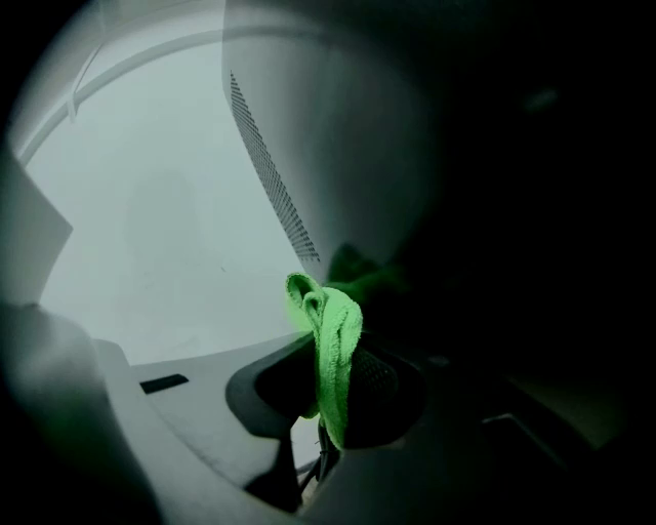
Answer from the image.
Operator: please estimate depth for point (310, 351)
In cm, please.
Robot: approximately 9 cm
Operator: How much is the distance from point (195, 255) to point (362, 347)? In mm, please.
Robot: approximately 414 mm
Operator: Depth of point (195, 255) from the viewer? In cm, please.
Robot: approximately 31 cm
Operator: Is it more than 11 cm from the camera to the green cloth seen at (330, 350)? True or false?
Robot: false
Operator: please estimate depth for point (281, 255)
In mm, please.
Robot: approximately 401 mm
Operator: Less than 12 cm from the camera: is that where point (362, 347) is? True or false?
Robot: true
